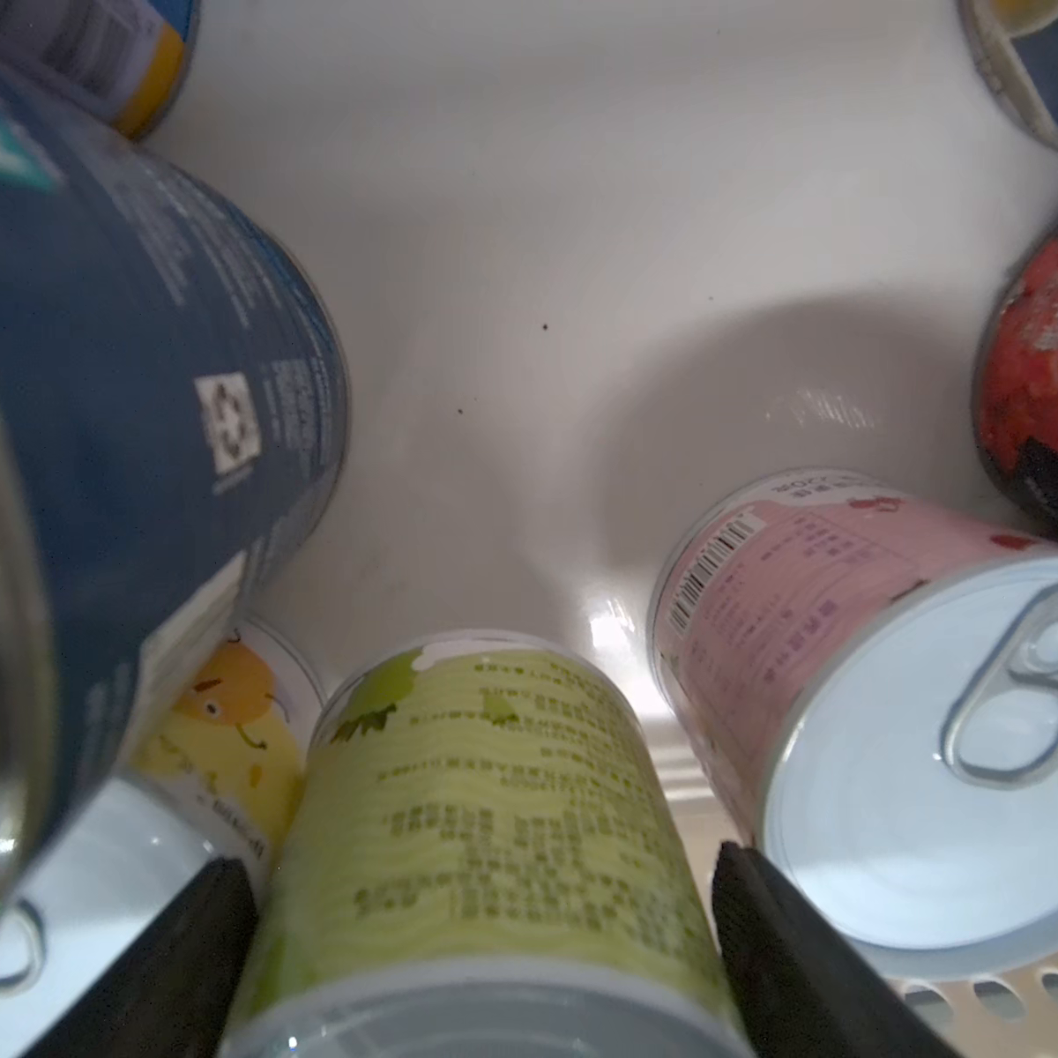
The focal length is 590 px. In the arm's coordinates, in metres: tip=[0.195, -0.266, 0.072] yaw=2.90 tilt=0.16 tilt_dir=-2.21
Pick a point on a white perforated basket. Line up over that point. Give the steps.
White perforated basket: at (516, 182)
Going straight down, the gripper lands at: (467, 680)
Error right in the picture ≈ 0.011 m
Error up in the picture ≈ 0.106 m
Picture right, in the arm's axes = (cos(yaw), sin(yaw)) = (cos(2.90), sin(2.90)) = (-0.971, 0.239)
Picture up, in the arm's axes = (-sin(yaw), cos(yaw)) = (-0.239, -0.971)
Move = error right · picture right + error up · picture up = 0.011 · (-0.971, 0.239) + 0.106 · (-0.239, -0.971) = (-0.036, -0.100) m
New position = tip + move = (0.195, -0.266) + (-0.036, -0.100) = (0.159, -0.366) m
Distance to move = √((-0.036)² + (-0.100)²) = 0.106 m
Already lined up (within 0.02 m)? 0.106 ≥ 0.02, so no
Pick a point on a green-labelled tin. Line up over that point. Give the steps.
Green-labelled tin: at (469, 779)
Going straight down, the gripper lands at: (467, 680)
Error right in the picture ≈ -0.002 m
Error up in the picture ≈ 0.028 m, ignoring height (the point only appears below the landing spot because of the viewpoint)
Picture right, in the arm's axes = (cos(yaw), sin(yaw)) = (cos(2.90), sin(2.90)) = (-0.971, 0.239)
Picture up, in the arm's axes = (-sin(yaw), cos(yaw)) = (-0.239, -0.971)
Move = error right · picture right + error up · picture up = -0.002 · (-0.971, 0.239) + 0.028 · (-0.239, -0.971) = (-0.005, -0.028) m
New position = tip + move = (0.195, -0.266) + (-0.005, -0.028) = (0.190, -0.294) m
Distance to move = √((-0.005)² + (-0.028)²) = 0.028 m
Already lined up (within 0.02 m)? 0.028 ≥ 0.02, so no
